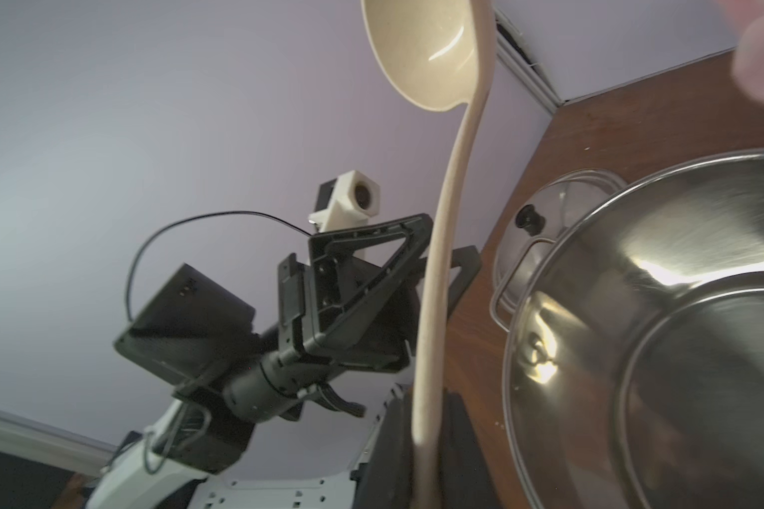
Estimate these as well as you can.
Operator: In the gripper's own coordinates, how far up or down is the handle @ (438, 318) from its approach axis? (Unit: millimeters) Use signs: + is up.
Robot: 25
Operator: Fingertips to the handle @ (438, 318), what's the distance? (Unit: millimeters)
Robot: 27
